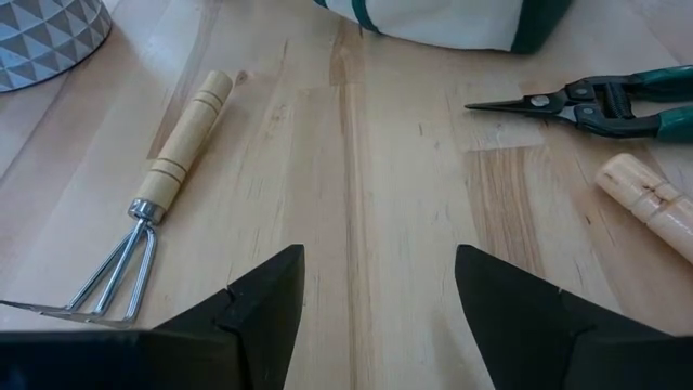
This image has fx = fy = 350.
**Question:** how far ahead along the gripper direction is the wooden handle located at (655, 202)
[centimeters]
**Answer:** Roughly 3.1 centimeters.

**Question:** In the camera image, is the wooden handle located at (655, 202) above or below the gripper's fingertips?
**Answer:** Above.

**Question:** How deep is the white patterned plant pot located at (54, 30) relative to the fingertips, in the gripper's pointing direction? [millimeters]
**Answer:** Roughly 185 millimeters.

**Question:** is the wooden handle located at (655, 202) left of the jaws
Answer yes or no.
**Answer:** No.

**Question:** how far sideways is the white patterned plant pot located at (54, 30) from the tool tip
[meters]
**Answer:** 0.228 meters left.

